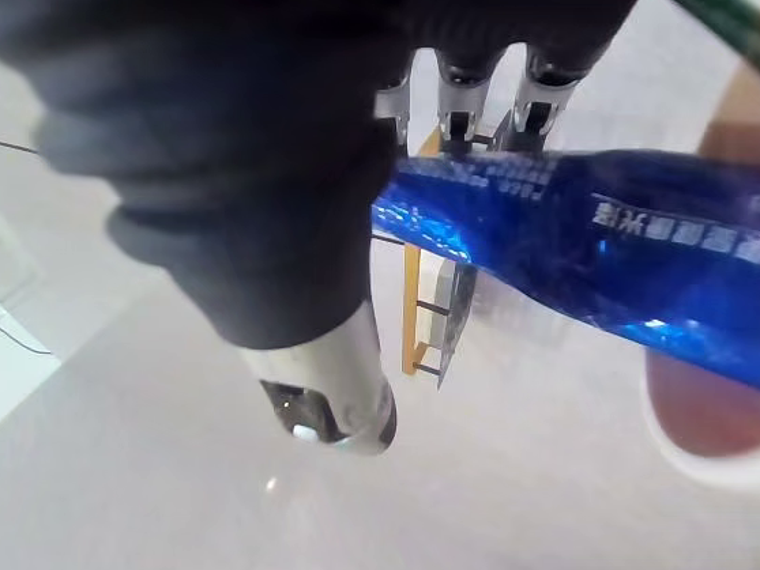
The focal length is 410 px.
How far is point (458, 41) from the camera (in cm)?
7.6
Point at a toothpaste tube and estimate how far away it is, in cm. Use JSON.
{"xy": [696, 259], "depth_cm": 8.9}
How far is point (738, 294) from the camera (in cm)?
8.3
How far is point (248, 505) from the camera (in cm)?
98.7
